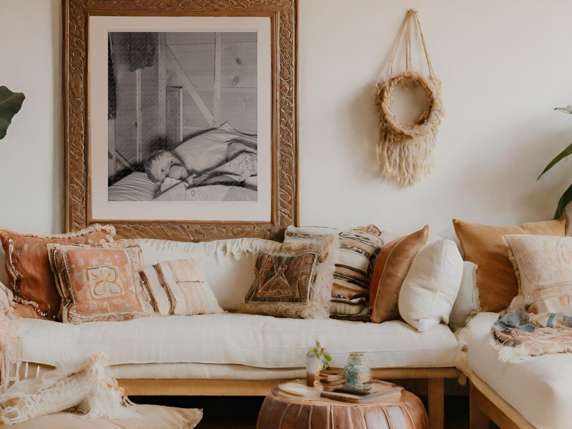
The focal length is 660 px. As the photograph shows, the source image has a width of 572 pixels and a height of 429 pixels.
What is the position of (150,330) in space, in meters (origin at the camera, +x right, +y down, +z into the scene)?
(-0.59, 0.51, 2.86)

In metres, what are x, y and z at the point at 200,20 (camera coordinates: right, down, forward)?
(-0.48, -1.07, 3.69)

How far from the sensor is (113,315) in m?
3.05

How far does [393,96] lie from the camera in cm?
372

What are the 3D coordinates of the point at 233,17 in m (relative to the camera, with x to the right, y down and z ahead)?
(-0.29, -1.09, 3.70)

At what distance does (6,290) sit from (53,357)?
61 cm

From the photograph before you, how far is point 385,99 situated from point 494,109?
0.63 metres

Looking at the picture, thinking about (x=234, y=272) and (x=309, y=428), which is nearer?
(x=309, y=428)

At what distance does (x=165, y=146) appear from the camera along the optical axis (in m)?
3.68

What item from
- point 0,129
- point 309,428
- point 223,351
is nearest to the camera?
point 309,428

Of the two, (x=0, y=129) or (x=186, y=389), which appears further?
(x=0, y=129)

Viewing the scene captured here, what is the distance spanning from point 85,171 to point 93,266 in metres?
0.74

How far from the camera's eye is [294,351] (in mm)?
2818

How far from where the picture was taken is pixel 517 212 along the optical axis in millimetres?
3772

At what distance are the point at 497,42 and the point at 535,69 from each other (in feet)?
0.87

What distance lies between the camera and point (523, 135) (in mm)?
3770

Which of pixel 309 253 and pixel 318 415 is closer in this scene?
pixel 318 415

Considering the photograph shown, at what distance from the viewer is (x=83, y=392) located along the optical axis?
252 centimetres

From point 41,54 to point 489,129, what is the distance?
2528mm

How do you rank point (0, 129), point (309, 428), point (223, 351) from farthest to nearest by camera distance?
point (0, 129)
point (223, 351)
point (309, 428)

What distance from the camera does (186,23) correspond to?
3682 millimetres

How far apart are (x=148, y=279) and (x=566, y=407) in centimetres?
200

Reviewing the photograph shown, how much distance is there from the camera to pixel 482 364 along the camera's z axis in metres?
2.61
